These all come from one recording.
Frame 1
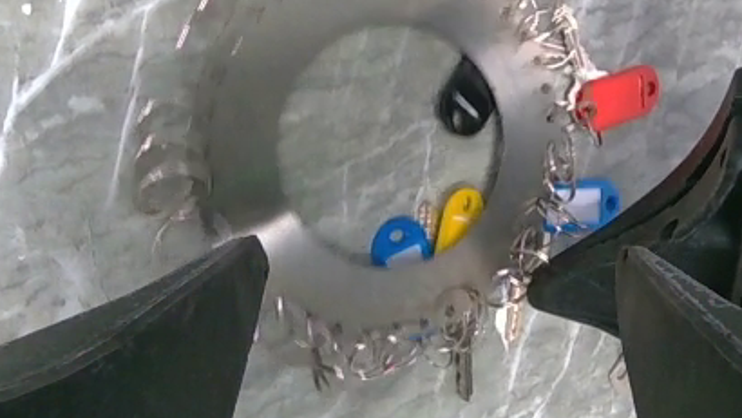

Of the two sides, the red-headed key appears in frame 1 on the right.
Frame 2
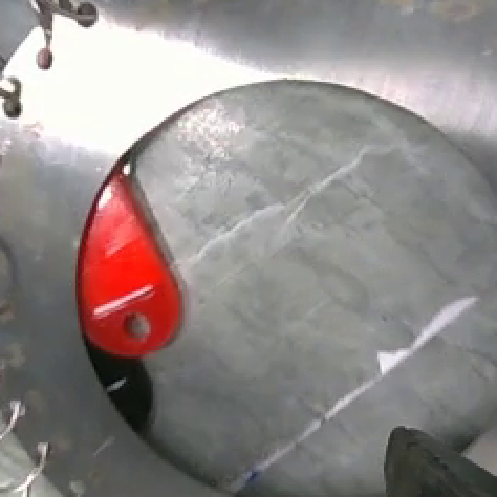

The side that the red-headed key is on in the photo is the left.
